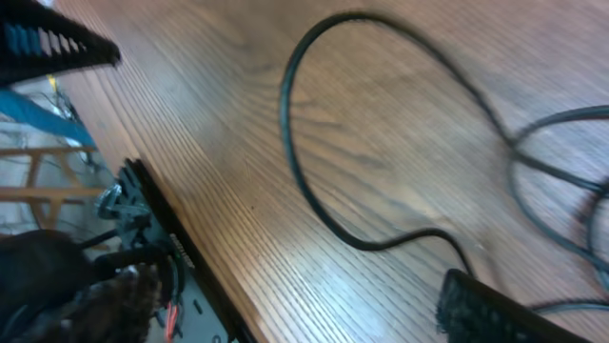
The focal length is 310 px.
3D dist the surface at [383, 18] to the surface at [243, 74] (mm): 143
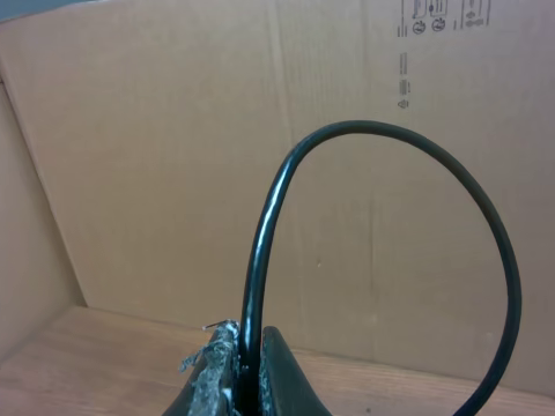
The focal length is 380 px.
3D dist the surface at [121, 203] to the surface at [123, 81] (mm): 283
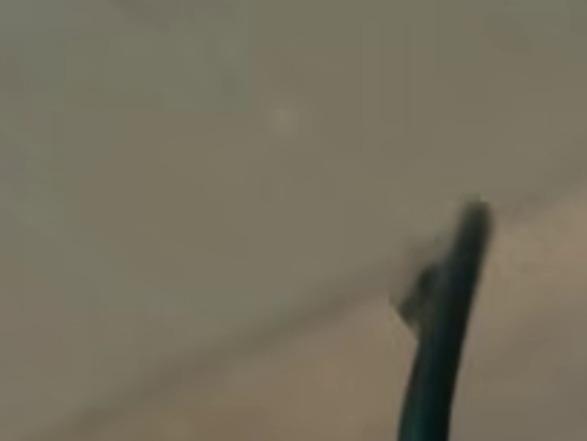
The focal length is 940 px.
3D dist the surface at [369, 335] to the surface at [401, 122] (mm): 132
